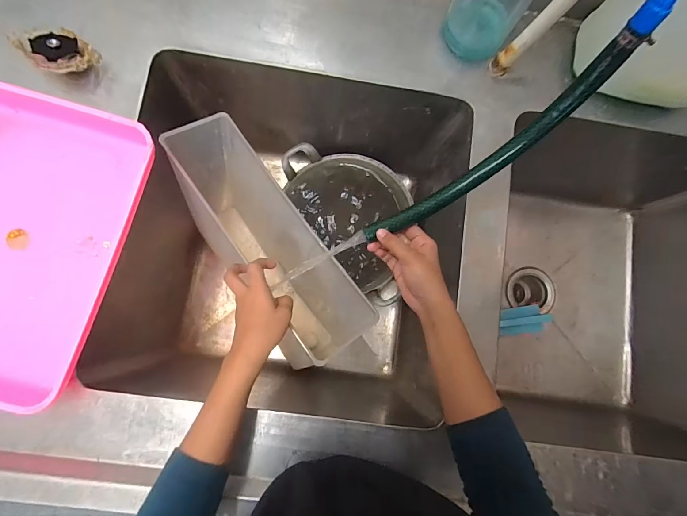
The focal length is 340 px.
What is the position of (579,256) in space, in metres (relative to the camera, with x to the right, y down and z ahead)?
(0.547, -0.005, 0.794)

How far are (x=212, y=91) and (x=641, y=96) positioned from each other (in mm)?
645

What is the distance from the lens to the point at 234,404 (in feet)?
1.13

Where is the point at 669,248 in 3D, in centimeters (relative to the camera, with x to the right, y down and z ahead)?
(70.2, -2.0, 73.9)

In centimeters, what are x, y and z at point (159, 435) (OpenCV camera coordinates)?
(-21.6, 20.8, 40.2)

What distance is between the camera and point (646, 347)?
78.5 cm

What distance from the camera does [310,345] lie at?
0.62 meters

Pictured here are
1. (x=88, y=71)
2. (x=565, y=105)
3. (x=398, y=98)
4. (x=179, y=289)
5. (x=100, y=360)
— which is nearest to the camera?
(x=565, y=105)

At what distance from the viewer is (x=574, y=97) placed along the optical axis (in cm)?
34.2

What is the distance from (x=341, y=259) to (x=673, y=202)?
0.72 metres

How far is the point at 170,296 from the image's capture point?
0.66m

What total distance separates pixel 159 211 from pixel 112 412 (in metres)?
0.31

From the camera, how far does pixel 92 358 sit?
494 mm

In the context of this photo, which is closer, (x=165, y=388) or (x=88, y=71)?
(x=88, y=71)

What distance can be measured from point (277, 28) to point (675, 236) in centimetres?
87.5

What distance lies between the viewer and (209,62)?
1.740 ft

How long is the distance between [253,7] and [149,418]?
1.856 feet

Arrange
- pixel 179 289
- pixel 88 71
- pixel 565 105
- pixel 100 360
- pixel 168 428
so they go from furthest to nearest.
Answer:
pixel 179 289, pixel 100 360, pixel 88 71, pixel 168 428, pixel 565 105

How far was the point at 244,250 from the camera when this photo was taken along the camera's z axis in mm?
722

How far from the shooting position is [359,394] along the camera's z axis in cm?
69.8

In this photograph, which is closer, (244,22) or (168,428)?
(168,428)

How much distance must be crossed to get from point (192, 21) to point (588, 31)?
557 millimetres
